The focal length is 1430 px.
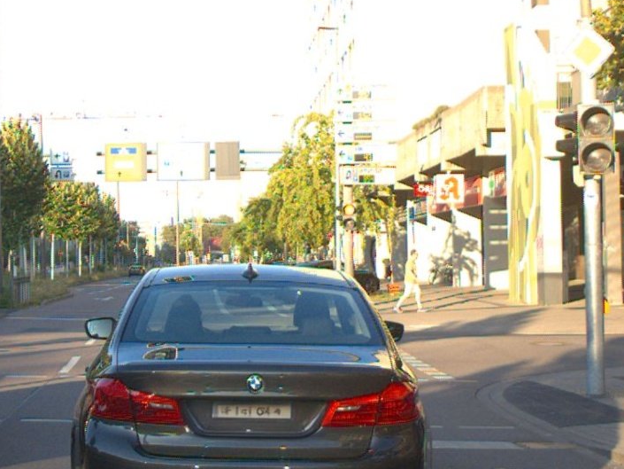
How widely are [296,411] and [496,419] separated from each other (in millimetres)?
7551

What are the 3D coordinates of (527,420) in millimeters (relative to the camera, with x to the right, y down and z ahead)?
(2048, 1704, 13950)

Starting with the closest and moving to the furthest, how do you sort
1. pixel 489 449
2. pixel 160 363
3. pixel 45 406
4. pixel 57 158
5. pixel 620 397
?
pixel 160 363 < pixel 489 449 < pixel 45 406 < pixel 620 397 < pixel 57 158

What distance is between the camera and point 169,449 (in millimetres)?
6485

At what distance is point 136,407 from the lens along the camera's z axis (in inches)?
259

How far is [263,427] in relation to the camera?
6534mm

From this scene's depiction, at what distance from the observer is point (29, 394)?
15679 millimetres

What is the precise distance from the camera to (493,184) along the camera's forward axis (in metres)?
54.9

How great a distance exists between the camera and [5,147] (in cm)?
5198

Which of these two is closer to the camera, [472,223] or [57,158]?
[472,223]

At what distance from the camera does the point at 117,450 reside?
256 inches

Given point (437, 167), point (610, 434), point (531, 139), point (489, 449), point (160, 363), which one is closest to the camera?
point (160, 363)

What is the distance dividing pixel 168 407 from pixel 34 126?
56502mm

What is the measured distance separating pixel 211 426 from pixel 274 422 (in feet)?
0.95

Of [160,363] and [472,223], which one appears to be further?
[472,223]

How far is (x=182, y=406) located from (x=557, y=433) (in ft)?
23.8

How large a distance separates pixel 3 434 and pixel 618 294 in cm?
3043

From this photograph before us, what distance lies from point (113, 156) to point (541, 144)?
3676 centimetres

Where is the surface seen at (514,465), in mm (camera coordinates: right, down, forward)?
(1506, 1645, 10856)

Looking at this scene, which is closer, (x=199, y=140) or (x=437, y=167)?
(x=437, y=167)

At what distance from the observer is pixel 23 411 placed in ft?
45.2

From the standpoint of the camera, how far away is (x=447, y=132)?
55.3 metres

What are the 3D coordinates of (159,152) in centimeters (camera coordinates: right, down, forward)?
(-797, -405, 7444)
